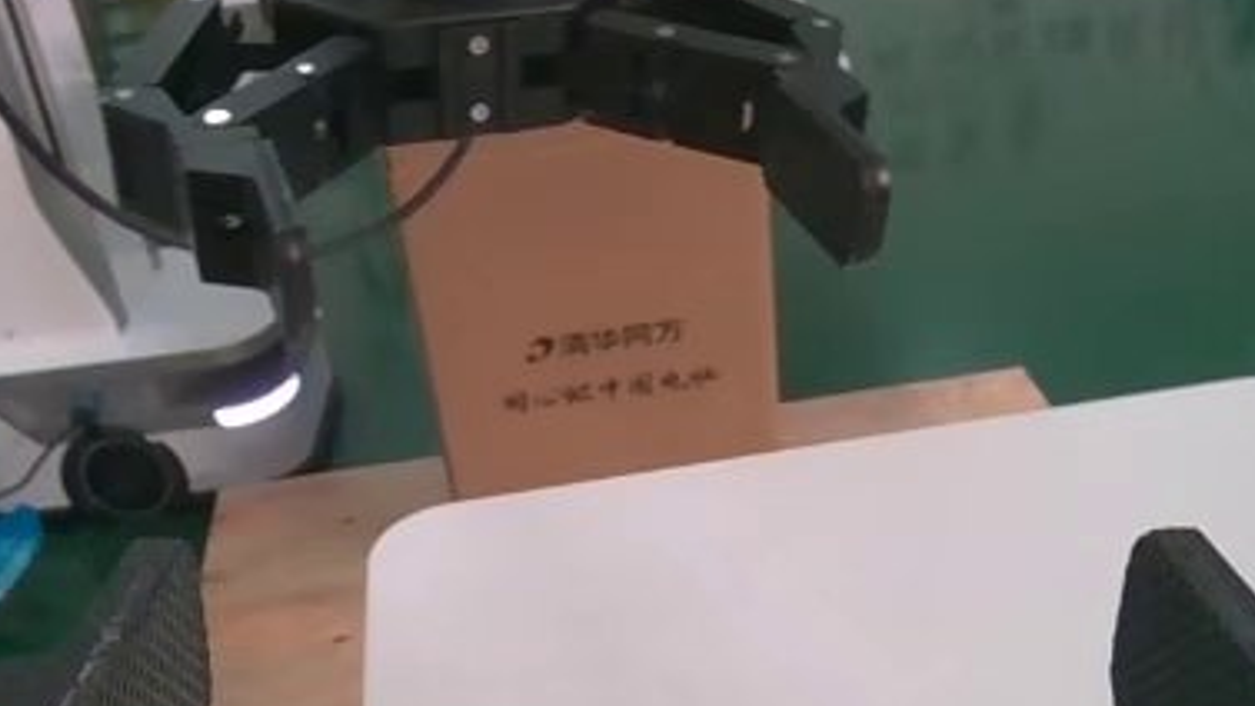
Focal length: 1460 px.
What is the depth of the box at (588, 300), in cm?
168.3
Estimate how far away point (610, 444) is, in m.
1.795
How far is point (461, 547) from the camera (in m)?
0.822
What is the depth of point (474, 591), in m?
0.791
